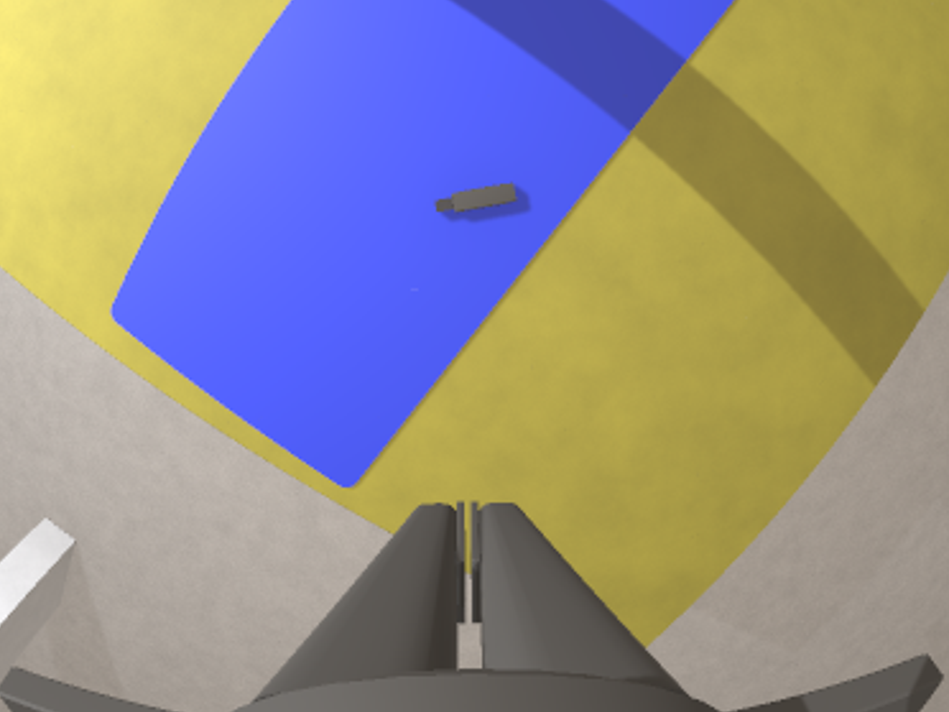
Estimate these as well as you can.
The horizontal offset in the image from the tool tip to the point at [220, 371] is 0.190 m left.
For the arm to point straight at the plug at [478, 197], its up/down shift in the gripper's own frame is 0.035 m up.
The gripper-frame move from the fingertips to the point at [858, 167] is 0.313 m right, 0.076 m up and 0.303 m forward.
Measured left/right from the fingertips, the plug at [478, 197] sits 0.009 m right.
